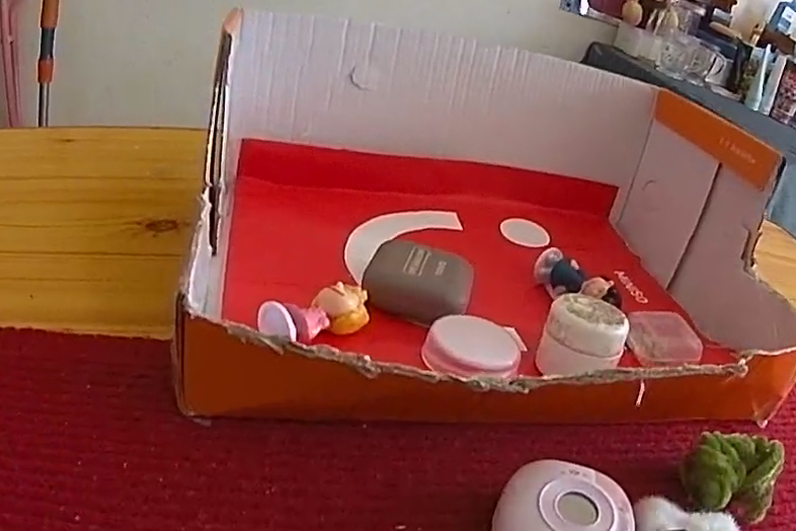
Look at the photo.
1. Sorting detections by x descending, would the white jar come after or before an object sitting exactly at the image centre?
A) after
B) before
B) before
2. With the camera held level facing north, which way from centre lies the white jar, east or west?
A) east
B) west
A) east
